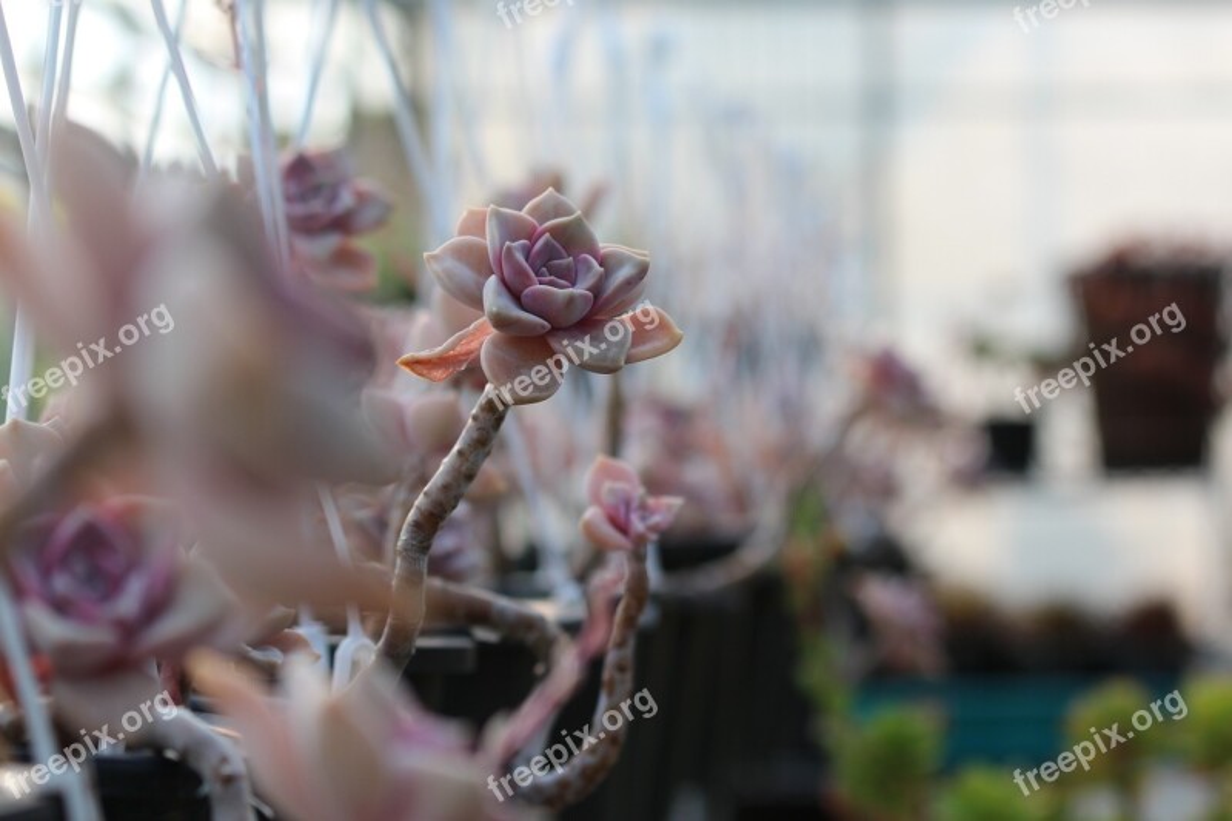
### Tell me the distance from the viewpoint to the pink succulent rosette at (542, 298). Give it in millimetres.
About 611mm.

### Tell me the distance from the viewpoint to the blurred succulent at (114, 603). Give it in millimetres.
About 546mm.

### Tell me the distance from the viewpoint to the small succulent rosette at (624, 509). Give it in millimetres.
About 773mm.

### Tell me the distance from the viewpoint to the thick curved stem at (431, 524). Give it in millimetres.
About 637mm.

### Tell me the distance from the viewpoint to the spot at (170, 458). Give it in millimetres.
About 472mm.

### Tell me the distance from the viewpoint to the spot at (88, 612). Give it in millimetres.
About 550mm.

